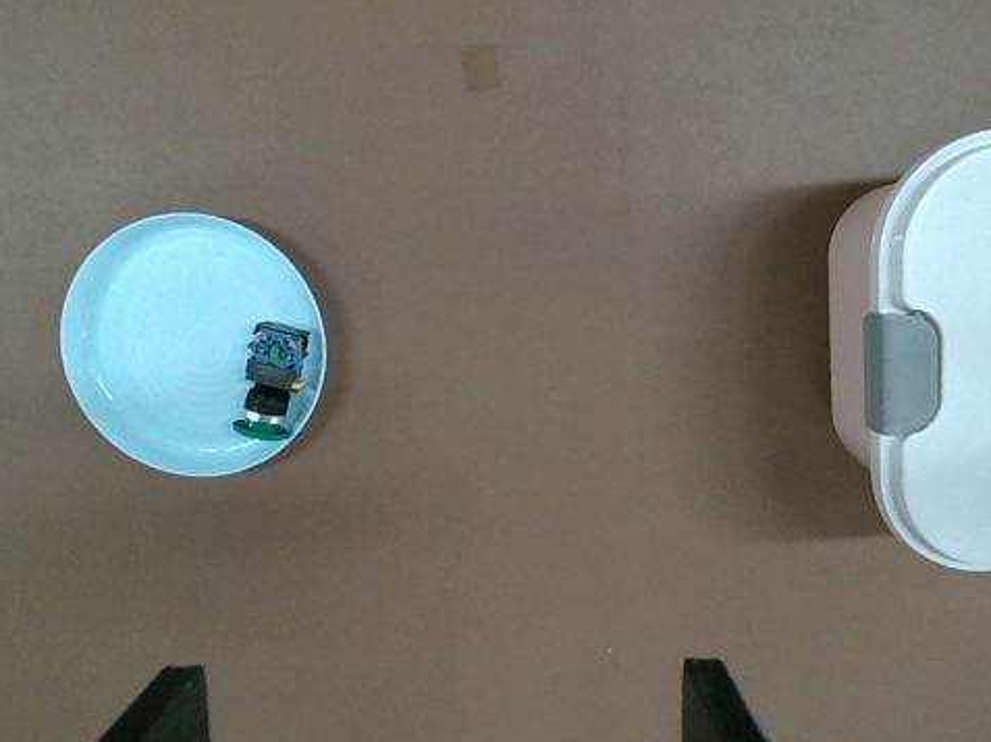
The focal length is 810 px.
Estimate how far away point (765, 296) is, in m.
0.564
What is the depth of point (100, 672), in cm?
62.1
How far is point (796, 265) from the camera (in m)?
0.560
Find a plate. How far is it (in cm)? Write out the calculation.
Location: (169, 300)
Endpoints: (61, 343), (325, 343)
Span in pixels = 325 − 61 = 264 px
Real span ≈ 18.5 cm
Distance from the camera = focal length × real span / span in pixels = 810 × 18.5 / 264 = 56.8 cm
